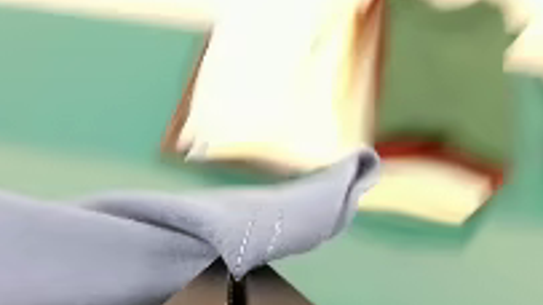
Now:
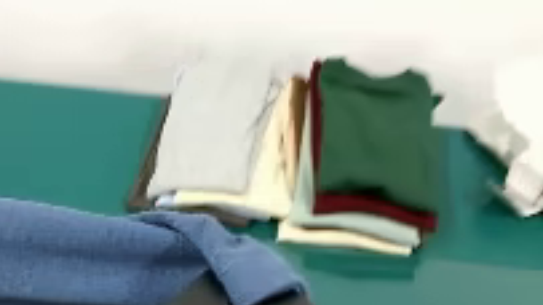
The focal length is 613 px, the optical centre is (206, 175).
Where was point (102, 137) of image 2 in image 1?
[137, 78]
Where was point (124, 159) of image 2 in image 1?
[159, 102]
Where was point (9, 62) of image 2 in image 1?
out of view
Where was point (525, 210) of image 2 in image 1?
out of view
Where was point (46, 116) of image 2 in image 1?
[78, 53]
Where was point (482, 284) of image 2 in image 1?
out of view
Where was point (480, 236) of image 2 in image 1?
out of view
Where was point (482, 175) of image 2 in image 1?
out of view
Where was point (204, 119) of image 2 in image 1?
[248, 60]
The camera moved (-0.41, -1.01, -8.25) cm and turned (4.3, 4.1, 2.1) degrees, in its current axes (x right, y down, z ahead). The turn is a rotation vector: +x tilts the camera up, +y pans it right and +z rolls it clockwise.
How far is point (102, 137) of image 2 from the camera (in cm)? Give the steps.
In image 1: (137, 78)
Lens distortion: small
Corrected for the turn = (137, 78) rotated by (-4.3, -4.1, -2.1) degrees = (90, 127)
Parallax in x = 90 − 102 = -12 px
Pixels from centre = 90 − 206 = -116 px
Depth = (focal length × move right − pixels from centre × move ahead) / parallax = (613 × (-0.41) − (-116) × (-8.25)) / (-12) = (-251.33 − 957) / (-12) = -1208.33 / (-12) = 100.7 cm
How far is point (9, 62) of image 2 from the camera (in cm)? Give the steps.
In image 1: out of view, so can't triangulate
Depth ≈ 112.1 cm
